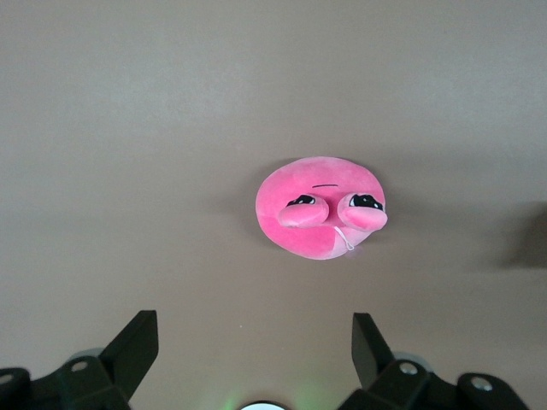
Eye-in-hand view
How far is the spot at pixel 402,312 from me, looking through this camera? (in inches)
Close to 23.7 inches.
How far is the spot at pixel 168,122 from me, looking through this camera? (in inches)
Close to 21.7 inches.
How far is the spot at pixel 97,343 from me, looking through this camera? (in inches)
Close to 26.2 inches.
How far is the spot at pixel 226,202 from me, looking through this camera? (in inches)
Close to 22.7 inches.
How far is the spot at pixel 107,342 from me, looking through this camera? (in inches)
Close to 26.2 inches.
